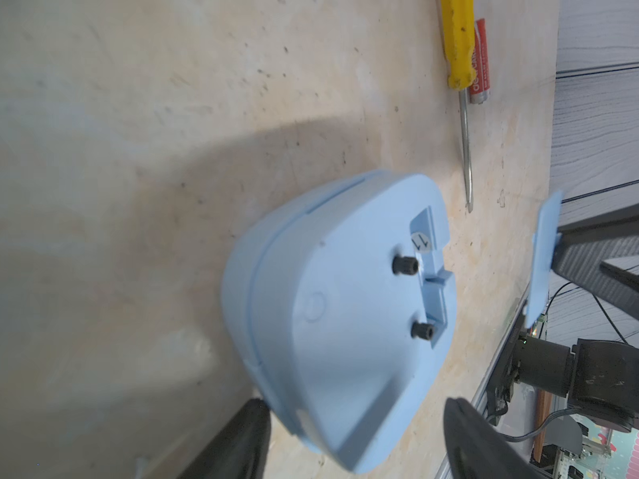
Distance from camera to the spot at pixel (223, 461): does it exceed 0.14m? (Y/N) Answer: N.
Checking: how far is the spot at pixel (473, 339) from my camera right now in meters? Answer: 0.251m.
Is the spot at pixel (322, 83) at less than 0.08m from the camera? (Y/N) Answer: N.
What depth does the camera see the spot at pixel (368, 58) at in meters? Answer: 0.120m.
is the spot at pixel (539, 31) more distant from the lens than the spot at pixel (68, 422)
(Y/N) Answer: Y.
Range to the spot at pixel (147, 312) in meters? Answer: 0.074m.
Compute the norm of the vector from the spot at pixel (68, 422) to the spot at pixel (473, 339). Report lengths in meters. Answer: 0.287m.
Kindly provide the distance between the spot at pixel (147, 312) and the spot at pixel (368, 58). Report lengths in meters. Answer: 0.123m.
